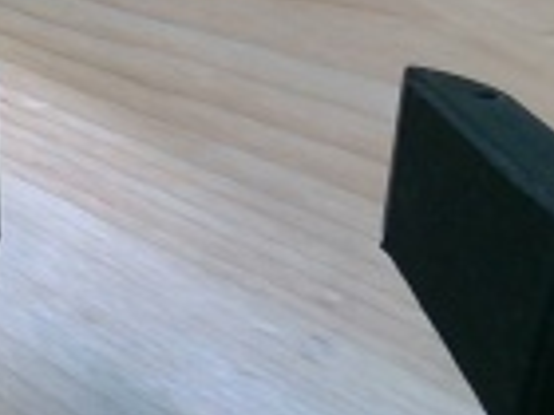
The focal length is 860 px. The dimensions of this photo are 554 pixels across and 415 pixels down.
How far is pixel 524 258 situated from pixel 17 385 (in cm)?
8.0

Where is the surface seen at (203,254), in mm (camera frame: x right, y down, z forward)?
(-13, 8, 151)

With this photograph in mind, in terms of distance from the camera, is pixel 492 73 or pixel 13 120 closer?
pixel 13 120

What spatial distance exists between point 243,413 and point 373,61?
0.09 meters

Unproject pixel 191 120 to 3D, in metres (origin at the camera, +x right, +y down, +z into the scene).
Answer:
(-0.017, -0.017, 0.166)

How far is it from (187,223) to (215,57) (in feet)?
0.14

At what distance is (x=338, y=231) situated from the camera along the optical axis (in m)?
0.16

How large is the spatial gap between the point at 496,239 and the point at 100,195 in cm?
8.4

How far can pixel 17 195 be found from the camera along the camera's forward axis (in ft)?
0.48

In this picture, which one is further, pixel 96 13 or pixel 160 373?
pixel 96 13

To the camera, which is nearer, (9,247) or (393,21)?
(9,247)

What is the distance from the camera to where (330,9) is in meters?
0.20

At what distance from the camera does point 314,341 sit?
0.15m

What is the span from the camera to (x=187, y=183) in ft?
0.52

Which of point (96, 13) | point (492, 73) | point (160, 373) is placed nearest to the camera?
point (160, 373)

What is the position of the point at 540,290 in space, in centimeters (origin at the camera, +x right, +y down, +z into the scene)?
(2.2, 0.7, 7.9)

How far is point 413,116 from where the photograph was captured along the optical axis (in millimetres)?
98

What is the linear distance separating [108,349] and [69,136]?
0.04 m

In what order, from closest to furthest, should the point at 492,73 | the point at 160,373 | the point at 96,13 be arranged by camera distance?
the point at 160,373
the point at 96,13
the point at 492,73

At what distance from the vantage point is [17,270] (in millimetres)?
139

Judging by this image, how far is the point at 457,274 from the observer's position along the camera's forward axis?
92 mm

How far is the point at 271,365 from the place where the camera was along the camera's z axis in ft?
0.47

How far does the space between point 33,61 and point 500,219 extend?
0.11m
